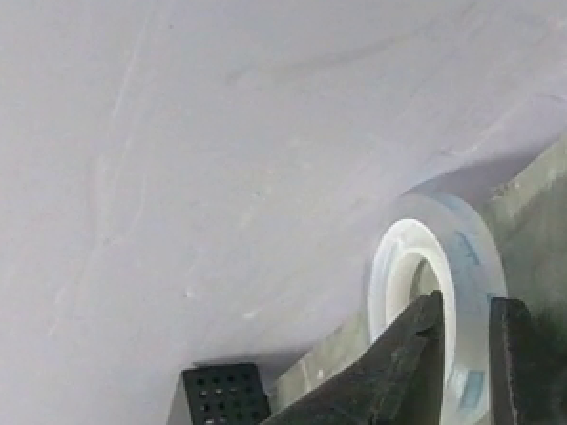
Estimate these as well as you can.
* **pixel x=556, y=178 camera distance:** 137 millimetres.
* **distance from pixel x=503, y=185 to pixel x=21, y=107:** 81 millimetres.
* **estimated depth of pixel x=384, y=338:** 119 millimetres.
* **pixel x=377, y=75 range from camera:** 135 millimetres.
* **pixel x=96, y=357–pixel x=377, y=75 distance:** 163 millimetres.
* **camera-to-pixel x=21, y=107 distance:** 138 millimetres.
